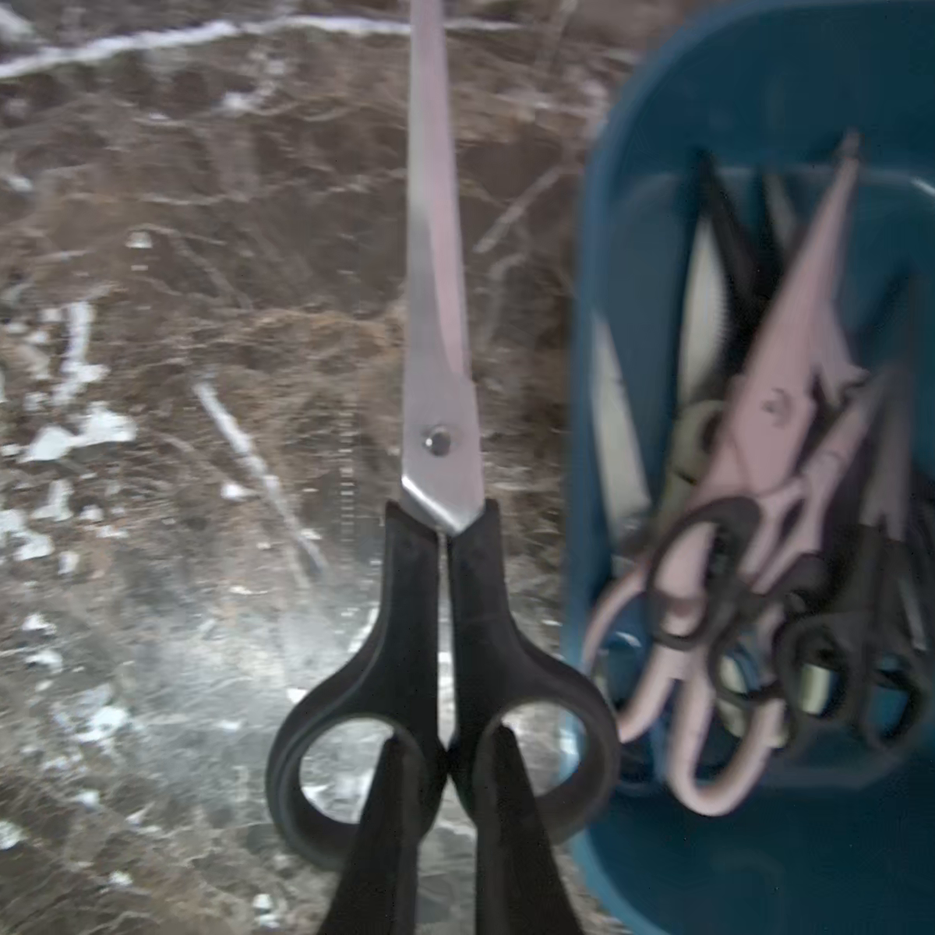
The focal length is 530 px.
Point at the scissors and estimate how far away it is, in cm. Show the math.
Pixel: (754, 488)
Endpoints: (672, 720), (847, 137)
Apparent span = sqrt((847 - 672)^2 + (720 - 137)^2) = 609 px
True span ≈ 18.9 cm
Depth = focal length * true span / apparent span = 530 * 18.9 / 609 = 16.4 cm
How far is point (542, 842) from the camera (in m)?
0.066
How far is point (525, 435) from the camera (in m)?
0.205
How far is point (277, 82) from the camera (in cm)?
20.1
